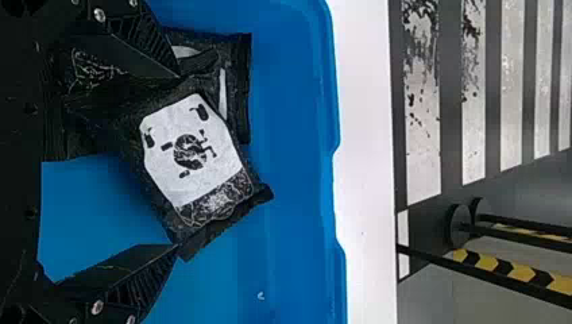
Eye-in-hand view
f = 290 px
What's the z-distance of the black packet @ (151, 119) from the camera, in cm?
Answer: 18.2
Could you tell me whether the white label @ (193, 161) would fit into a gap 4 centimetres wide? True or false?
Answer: False.
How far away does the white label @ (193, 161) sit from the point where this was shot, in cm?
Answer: 19.5
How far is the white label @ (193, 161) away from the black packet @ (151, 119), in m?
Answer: 0.037
